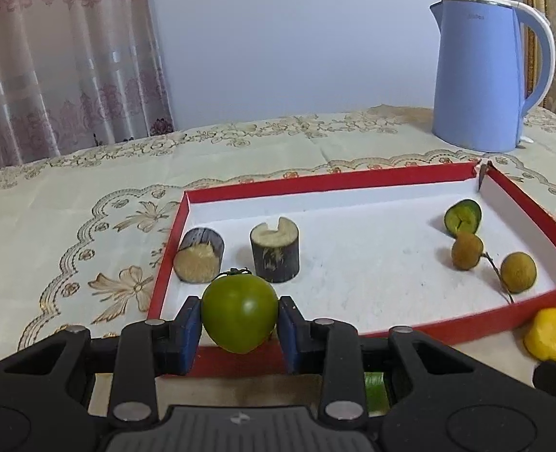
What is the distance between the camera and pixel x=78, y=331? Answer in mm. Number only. 85
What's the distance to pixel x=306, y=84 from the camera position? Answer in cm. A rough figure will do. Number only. 112
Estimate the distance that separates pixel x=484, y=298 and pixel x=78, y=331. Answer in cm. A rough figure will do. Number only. 25
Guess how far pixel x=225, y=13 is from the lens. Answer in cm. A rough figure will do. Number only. 104
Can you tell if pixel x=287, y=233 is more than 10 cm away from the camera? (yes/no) Yes
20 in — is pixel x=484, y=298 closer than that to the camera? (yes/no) Yes
